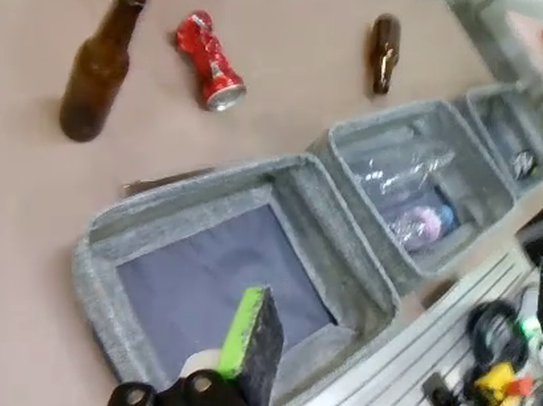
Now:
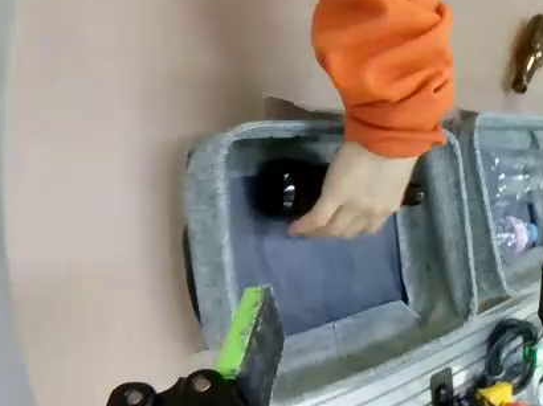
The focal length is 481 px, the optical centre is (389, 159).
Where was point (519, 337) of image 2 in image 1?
[498, 316]
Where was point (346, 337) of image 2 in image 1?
[284, 376]
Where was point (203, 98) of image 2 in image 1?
[72, 206]
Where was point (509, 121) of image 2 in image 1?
[369, 121]
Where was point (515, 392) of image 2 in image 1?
[516, 370]
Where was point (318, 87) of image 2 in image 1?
[174, 161]
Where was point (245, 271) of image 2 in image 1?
[162, 344]
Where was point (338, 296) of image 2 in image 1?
hidden
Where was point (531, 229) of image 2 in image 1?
[443, 211]
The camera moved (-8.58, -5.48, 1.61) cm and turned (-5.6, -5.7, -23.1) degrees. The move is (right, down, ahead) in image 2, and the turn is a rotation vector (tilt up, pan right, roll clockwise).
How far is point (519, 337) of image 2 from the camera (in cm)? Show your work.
Same point in image 1: (498, 316)
Lens distortion: too large to triangulate
Depth by eye: about 93.2 cm
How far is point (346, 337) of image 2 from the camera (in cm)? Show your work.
Same point in image 1: (284, 376)
Lens distortion: too large to triangulate
Depth by eye: about 47.0 cm
